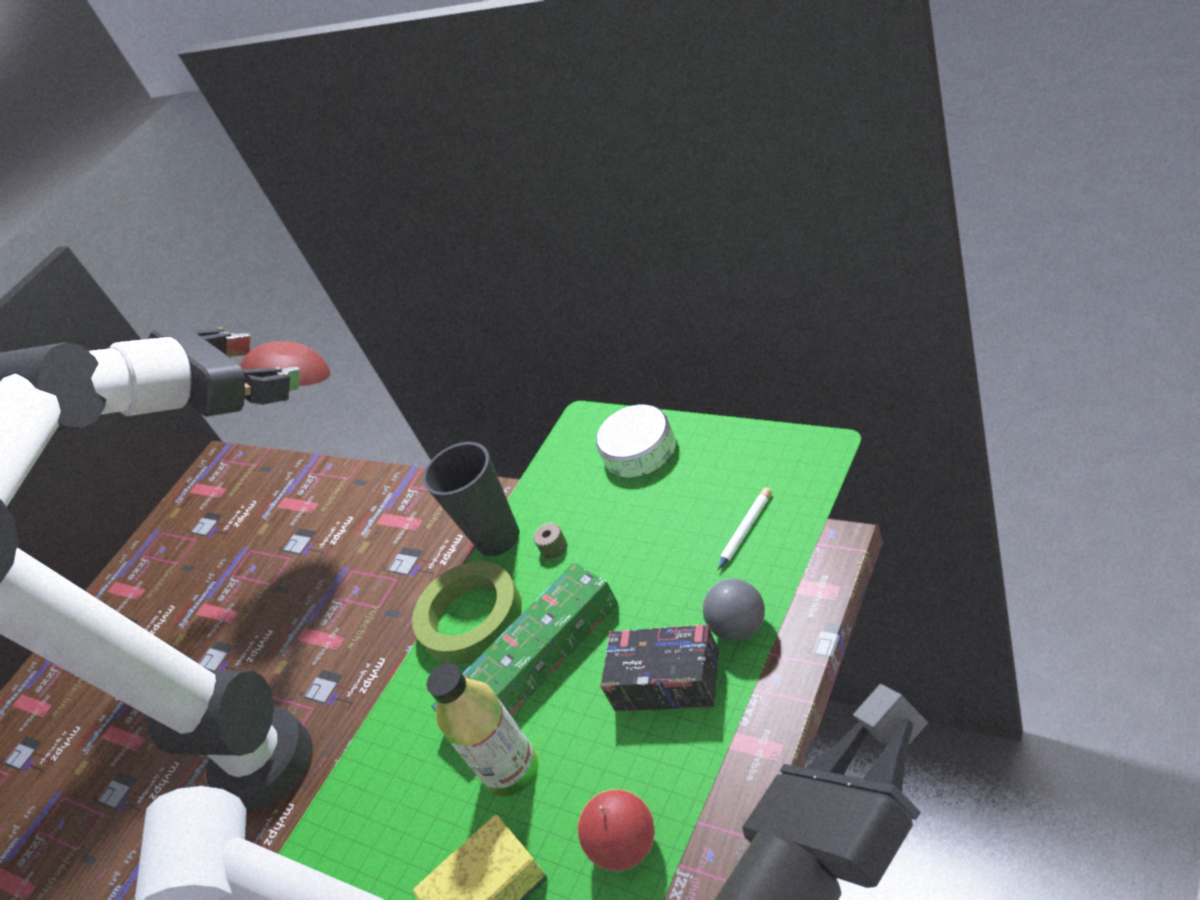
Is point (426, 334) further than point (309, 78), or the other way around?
point (426, 334)

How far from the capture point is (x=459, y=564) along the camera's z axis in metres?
1.188

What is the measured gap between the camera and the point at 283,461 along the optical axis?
1431 mm

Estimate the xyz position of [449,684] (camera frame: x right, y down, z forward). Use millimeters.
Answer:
(-121, 189, 878)

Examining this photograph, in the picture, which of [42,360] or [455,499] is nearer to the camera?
[42,360]

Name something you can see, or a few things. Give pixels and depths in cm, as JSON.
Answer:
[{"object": "ball", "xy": [733, 609], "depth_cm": 95.9}, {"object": "bowl", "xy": [289, 359], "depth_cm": 111.8}]

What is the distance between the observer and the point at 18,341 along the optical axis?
127.3 cm

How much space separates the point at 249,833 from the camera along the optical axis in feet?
3.369

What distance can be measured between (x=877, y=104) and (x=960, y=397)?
40.0cm

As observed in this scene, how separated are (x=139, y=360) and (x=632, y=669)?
533 mm

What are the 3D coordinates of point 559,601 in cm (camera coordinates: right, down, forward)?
(-3.9, 14.6, 105.2)

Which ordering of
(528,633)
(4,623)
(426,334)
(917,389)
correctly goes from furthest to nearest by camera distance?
1. (426,334)
2. (917,389)
3. (528,633)
4. (4,623)

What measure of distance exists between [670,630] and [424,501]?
1.374 ft

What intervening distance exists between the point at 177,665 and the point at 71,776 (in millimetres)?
335

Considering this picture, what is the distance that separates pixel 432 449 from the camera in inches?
75.98

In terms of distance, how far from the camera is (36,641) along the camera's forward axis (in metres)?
0.828

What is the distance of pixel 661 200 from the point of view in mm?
1278

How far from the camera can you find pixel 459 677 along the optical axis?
2.888ft
